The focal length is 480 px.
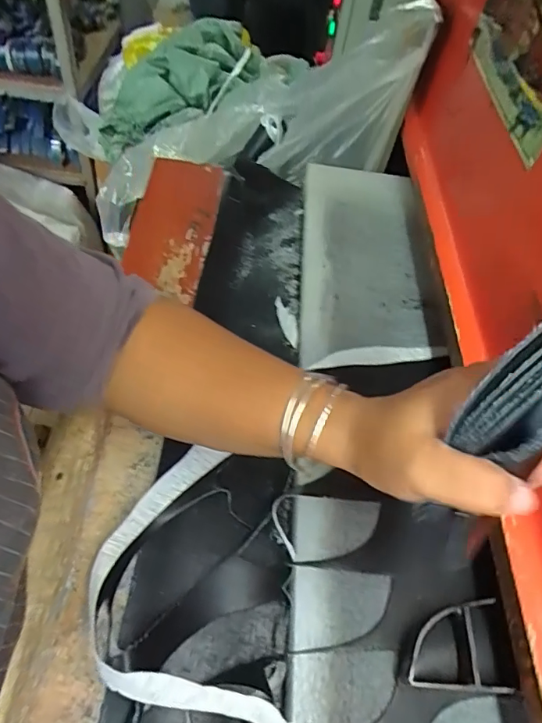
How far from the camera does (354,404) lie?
0.285 meters

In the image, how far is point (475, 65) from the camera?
23.18 inches

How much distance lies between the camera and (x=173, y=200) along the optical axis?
0.690m

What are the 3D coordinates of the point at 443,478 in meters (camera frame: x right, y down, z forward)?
(0.081, 0.055, 0.224)

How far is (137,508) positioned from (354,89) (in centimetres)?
68.2

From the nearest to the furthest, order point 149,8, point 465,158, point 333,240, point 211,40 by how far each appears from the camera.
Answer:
point 333,240, point 465,158, point 211,40, point 149,8

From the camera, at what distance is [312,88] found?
814mm

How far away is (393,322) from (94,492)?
39.3cm

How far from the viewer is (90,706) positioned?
1.182 feet

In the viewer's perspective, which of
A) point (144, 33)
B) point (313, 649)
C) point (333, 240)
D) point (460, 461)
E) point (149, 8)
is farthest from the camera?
point (149, 8)

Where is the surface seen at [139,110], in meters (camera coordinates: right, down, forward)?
(-0.327, -0.625, 1.182)

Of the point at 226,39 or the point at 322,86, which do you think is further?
the point at 226,39

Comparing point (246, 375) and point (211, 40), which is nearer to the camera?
point (246, 375)

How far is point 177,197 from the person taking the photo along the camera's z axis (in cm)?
69.2

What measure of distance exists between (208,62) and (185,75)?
0.203 feet

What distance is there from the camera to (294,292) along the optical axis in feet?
2.136

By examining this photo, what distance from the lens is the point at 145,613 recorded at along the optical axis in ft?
1.304

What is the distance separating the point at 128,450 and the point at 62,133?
3.846ft

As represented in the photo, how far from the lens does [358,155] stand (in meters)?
0.839

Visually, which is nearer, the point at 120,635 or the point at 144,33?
the point at 120,635

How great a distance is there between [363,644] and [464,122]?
0.675 meters

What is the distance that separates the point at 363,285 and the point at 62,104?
110.2cm

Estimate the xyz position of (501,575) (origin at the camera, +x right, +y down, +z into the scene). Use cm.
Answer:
(18.5, 17.1, 38.0)
